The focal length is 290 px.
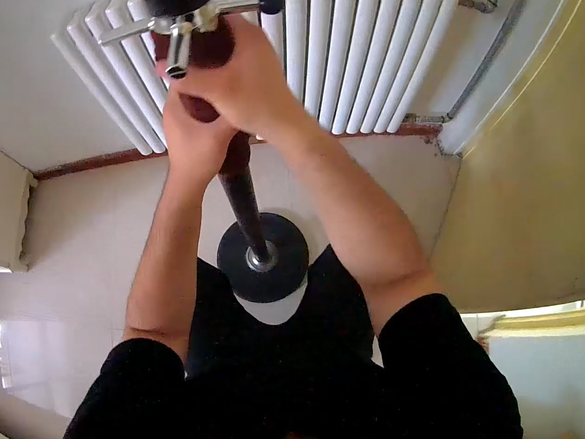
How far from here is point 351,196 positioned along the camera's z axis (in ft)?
0.902

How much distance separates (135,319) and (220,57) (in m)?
0.335

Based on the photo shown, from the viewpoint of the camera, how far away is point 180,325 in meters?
0.348

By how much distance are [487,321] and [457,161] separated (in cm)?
75.1

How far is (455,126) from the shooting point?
109.4cm

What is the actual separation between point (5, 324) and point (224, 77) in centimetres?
315.3

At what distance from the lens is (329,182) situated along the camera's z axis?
266 millimetres

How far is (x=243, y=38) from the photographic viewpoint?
0.629ft

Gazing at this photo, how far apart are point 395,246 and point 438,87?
1059mm

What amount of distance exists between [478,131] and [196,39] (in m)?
1.239

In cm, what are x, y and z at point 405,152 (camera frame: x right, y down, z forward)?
(53.0, -29.9, 122.9)

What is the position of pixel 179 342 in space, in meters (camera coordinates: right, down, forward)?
(-0.151, 0.173, 0.350)

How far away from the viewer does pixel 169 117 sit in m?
0.255

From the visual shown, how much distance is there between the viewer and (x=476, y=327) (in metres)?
1.002

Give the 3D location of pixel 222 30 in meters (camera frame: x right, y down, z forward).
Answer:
(-0.049, -0.149, 0.186)

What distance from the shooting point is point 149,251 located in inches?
12.55

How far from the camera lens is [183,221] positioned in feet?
1.016
